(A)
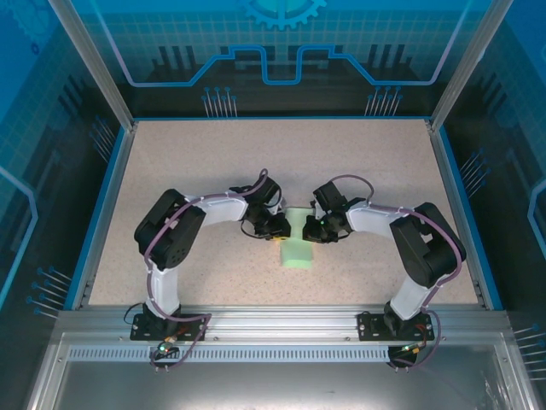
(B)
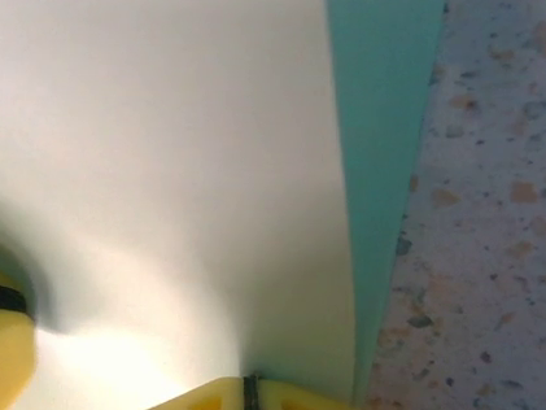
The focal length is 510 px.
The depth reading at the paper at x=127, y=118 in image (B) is 8.5 cm.
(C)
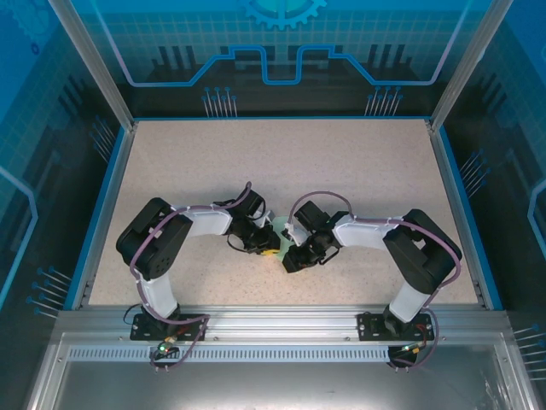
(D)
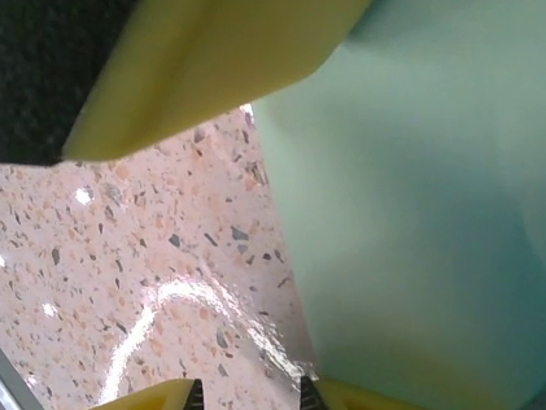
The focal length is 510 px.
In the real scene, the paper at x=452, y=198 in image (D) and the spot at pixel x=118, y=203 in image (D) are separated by 7.3 cm, point to point.
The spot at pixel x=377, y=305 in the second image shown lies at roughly 7.6 cm from the camera.
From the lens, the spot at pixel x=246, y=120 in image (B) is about 7.6 cm away.
